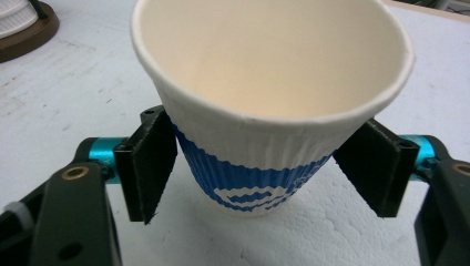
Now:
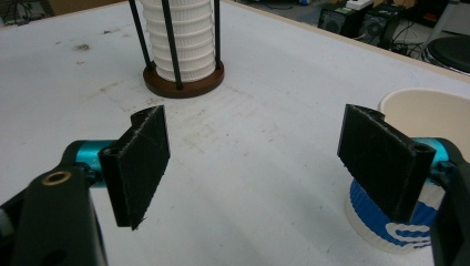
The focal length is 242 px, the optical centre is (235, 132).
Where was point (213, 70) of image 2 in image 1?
[31, 21]
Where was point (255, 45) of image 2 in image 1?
out of view
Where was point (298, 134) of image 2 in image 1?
[149, 86]
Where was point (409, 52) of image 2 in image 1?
out of view
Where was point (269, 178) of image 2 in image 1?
hidden
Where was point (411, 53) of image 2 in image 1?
out of view
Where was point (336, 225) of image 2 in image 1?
[182, 199]
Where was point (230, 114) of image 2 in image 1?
[55, 77]
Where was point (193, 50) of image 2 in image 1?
out of view
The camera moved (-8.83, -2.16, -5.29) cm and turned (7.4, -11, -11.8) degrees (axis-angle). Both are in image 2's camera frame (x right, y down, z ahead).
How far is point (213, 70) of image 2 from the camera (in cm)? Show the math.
Same point in image 1: (31, 21)
Lens distortion: small
With the camera's turn undone = (31, 21) rotated by (-7.4, 11, 11.8) degrees = (126, 39)
Parallax in x = 126 - 213 = -87 px
Pixels from centre = 126 - 235 = -109 px
Depth = (focal length * move right - pixels from centre * move ahead) / parallax = (242 * (-8.83) - (-109) * (-5.29)) / (-87) = (-2136.86 - 576.61) / (-87) = -2713.47 / (-87) = 31.2 cm
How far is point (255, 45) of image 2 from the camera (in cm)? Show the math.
Same point in image 1: out of view, so can't triangulate
Depth by eye ~ 40.0 cm
